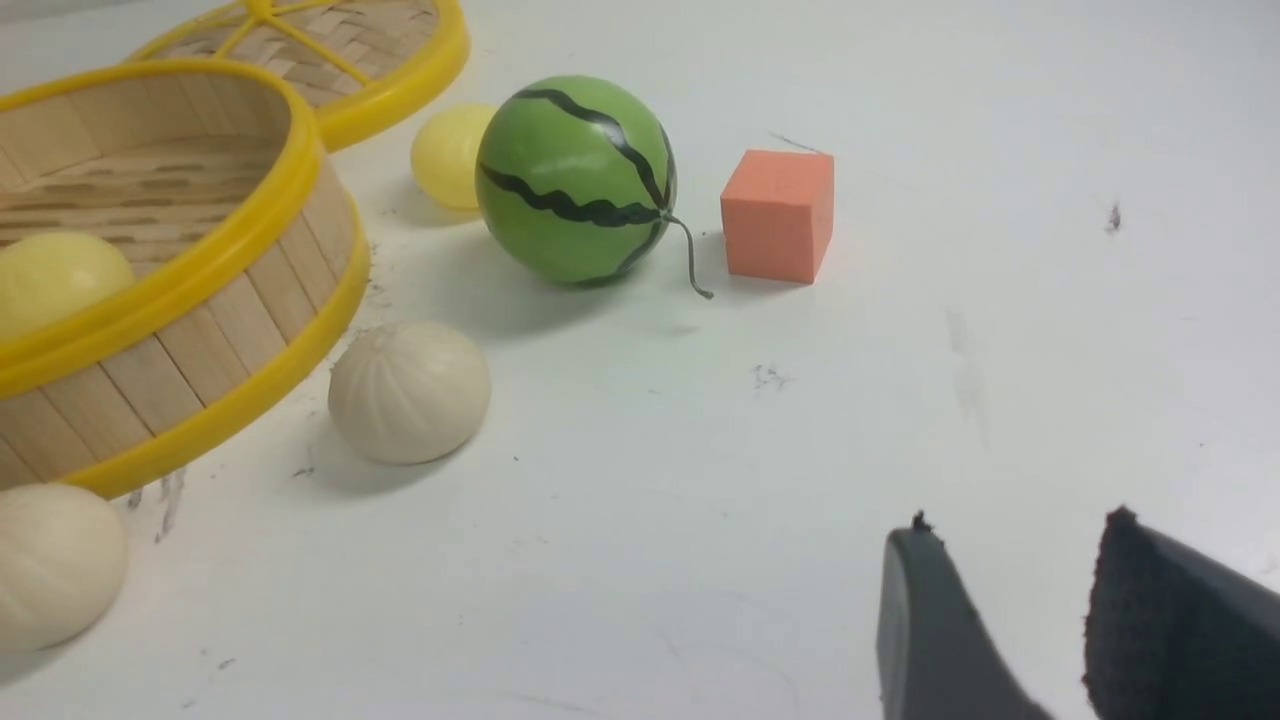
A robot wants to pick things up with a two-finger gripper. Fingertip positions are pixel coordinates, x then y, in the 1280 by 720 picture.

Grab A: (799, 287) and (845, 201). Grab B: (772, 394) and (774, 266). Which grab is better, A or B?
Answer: A

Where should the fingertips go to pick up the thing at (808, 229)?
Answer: [[713, 227], [854, 246]]

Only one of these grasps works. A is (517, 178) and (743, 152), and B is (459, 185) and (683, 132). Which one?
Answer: B

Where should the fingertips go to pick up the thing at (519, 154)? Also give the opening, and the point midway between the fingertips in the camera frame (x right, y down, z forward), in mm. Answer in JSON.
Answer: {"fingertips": [[478, 223], [682, 138]], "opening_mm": 85, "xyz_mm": [-28, -73, 337]}

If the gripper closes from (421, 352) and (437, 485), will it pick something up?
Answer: Yes

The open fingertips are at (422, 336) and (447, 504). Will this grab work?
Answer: Yes

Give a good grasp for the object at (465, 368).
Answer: [[343, 496], [492, 342]]

